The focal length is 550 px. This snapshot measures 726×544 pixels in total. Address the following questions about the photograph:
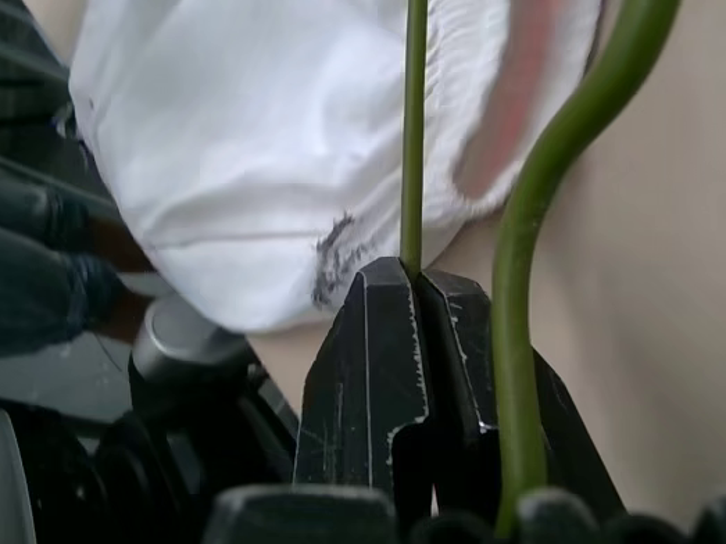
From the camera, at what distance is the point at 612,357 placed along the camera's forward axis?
14.3 cm

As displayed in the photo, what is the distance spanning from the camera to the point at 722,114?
137 millimetres

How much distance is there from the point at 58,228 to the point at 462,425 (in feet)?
3.391

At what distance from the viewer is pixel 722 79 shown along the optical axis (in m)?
0.138

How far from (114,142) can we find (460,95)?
0.188m

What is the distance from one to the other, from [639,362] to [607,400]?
1.3 centimetres

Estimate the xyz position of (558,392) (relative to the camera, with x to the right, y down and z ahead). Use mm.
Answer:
(22, 14, 63)

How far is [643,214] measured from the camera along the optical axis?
0.472 ft

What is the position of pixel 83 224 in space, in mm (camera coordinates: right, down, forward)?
(-492, -85, 974)

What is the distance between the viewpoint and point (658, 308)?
0.456 ft

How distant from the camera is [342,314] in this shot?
0.074 metres

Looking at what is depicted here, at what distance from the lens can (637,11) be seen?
0.176 ft

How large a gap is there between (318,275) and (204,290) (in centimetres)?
6.3

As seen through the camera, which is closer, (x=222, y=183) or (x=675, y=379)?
(x=675, y=379)

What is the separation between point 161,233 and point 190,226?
1.7 cm

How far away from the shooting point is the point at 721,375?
0.130 m

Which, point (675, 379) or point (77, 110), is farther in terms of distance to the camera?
point (77, 110)

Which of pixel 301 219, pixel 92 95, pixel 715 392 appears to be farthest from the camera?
pixel 92 95

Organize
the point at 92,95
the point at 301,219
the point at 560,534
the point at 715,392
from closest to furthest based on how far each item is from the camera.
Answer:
the point at 560,534
the point at 715,392
the point at 301,219
the point at 92,95

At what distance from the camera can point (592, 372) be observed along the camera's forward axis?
14.5 centimetres

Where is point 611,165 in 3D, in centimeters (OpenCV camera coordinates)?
(6.9, -2.9, 15.0)

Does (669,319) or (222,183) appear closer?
(669,319)

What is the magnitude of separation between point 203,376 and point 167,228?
220 mm
